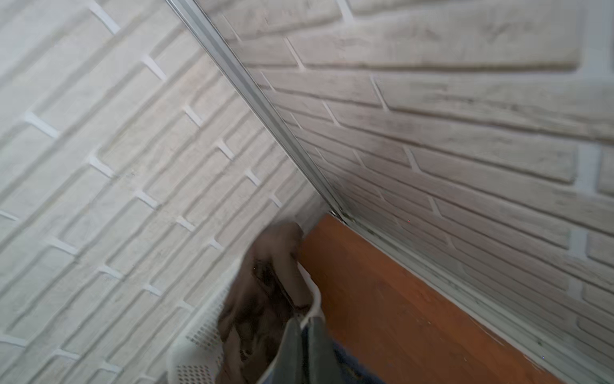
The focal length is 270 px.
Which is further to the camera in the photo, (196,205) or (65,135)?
(196,205)

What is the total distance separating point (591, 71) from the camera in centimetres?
12.6

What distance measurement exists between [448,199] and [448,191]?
2.0 centimetres

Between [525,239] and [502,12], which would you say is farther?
[525,239]

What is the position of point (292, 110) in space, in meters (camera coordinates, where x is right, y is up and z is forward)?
(-0.028, 0.139, 0.486)

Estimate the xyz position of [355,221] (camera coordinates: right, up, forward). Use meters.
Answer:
(0.131, -0.076, 0.753)

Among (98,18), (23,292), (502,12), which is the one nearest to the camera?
(502,12)

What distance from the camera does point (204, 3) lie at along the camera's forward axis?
15.73 inches

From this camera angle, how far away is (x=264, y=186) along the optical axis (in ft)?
2.173

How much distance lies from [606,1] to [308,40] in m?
0.222

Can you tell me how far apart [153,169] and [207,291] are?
0.310m

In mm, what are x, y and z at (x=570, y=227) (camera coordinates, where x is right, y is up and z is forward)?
(210, -26, 218)

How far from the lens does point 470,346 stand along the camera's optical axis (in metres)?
0.438

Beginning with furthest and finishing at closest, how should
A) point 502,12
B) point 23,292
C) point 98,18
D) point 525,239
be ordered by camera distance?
point 23,292
point 98,18
point 525,239
point 502,12

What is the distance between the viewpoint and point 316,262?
0.695 metres

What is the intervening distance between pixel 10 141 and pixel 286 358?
55.0 centimetres

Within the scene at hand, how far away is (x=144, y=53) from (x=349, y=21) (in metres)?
0.396

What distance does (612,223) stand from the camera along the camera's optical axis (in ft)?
0.611

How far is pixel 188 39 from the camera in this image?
469 mm

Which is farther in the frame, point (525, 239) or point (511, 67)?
point (525, 239)

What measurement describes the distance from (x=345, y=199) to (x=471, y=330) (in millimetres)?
375

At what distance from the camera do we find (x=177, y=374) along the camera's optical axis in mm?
601

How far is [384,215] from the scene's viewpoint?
57.8 cm
